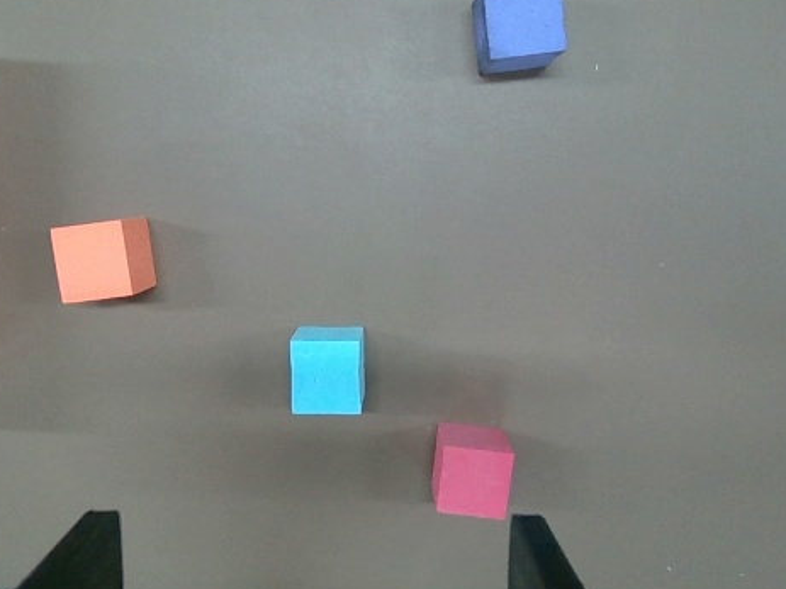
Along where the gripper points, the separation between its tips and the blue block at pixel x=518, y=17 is 13.9 inches.
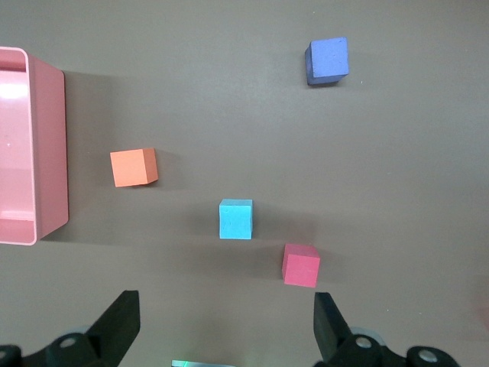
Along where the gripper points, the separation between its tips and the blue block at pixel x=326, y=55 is 13.4 inches.
